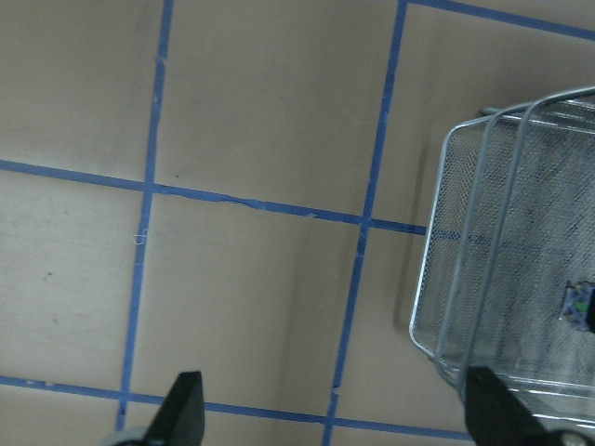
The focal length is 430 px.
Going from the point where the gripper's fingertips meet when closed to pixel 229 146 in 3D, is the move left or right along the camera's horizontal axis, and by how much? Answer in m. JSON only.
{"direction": "left", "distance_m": 0.087}

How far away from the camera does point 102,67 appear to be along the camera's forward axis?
0.446 meters

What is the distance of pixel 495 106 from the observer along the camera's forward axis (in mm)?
472

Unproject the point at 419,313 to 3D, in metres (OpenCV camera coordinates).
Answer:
(0.137, 0.103, 0.493)

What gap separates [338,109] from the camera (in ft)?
1.523

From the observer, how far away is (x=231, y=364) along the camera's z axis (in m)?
0.495

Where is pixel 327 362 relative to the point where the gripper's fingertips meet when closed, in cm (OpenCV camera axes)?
(2.1, 10.4, 34.1)

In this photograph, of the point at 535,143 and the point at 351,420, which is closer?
the point at 535,143

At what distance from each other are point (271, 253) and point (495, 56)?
0.324 metres

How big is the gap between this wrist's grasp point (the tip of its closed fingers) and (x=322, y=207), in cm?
32.6

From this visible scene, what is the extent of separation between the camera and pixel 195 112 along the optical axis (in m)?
0.457

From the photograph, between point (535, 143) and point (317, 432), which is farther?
point (317, 432)

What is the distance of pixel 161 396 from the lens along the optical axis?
495 millimetres

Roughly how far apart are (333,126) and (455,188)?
0.493 ft

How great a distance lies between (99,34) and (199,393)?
0.427 meters

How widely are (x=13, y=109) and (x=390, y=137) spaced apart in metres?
0.397

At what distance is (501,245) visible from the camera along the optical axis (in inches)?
18.95

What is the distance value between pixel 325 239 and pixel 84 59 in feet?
1.033

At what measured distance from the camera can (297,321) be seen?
1.617ft

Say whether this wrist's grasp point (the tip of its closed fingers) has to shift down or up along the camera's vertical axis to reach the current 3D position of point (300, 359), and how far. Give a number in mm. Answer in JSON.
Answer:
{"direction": "down", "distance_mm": 99}

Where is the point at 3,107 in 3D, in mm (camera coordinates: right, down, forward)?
(-307, -120, 445)

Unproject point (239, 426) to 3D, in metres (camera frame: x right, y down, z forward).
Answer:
(-0.070, 0.237, 0.505)

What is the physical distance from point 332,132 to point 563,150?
0.254 meters

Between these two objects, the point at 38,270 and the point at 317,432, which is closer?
the point at 38,270

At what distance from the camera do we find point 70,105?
44.9cm
